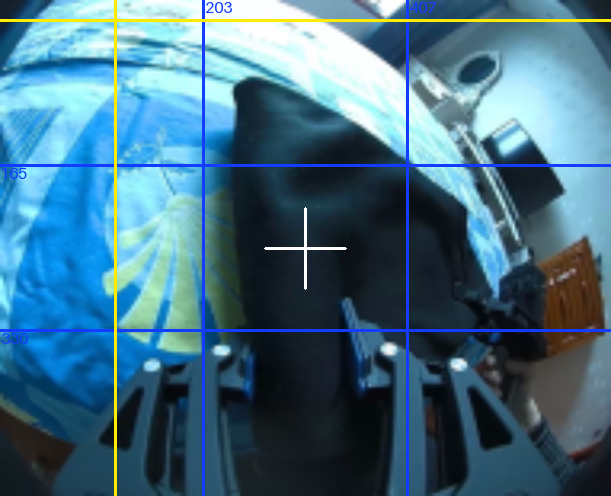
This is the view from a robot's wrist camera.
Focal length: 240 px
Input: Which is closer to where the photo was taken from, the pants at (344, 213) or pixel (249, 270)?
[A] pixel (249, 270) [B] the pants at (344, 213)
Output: A
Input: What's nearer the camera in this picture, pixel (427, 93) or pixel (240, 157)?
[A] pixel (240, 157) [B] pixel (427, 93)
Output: A
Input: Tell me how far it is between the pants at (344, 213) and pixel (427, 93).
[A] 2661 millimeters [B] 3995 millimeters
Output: A
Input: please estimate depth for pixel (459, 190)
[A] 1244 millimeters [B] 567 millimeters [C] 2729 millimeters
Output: B
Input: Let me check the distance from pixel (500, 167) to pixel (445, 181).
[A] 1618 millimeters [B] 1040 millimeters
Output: A
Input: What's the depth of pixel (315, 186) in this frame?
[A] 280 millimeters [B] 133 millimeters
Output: B
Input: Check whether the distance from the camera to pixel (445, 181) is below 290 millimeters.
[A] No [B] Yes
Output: A
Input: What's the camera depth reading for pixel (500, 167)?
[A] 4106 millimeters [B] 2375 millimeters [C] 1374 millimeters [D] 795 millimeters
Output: C
